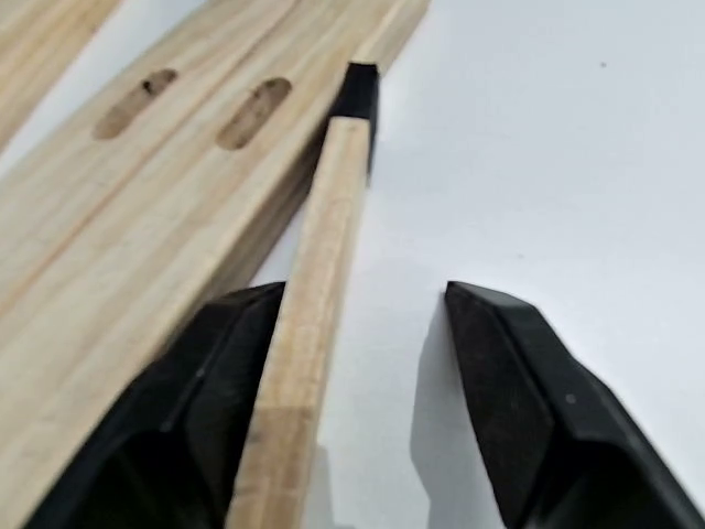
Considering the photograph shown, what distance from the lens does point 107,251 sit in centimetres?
9.4

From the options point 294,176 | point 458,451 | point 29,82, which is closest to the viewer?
point 458,451

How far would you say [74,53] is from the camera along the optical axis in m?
0.167

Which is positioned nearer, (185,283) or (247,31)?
(185,283)

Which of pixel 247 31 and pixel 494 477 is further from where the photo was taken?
pixel 247 31

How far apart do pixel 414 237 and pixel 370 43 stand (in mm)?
76

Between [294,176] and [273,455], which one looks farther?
[294,176]

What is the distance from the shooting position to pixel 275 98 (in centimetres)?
12.0

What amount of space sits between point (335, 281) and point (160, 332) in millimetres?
43

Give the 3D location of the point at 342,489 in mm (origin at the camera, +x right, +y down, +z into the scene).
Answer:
(-4, 50, 81)

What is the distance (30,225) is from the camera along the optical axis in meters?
0.105

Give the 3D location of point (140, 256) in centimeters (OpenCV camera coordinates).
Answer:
(-5.9, -0.7, 9.2)

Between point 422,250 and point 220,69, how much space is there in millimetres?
103

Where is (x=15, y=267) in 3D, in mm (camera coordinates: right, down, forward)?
(-100, -4, 97)

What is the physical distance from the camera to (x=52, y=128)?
0.474 feet

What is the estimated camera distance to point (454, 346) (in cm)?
9.1

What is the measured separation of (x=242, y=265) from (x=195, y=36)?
114 millimetres

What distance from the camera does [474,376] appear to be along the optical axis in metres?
0.078

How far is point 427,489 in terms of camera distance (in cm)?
8.0

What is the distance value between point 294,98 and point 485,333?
0.097 m

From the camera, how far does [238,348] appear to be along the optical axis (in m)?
0.069

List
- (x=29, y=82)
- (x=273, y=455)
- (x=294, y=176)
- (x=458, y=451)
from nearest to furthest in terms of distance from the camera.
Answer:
(x=273, y=455) < (x=458, y=451) < (x=294, y=176) < (x=29, y=82)

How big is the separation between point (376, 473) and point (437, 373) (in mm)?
30
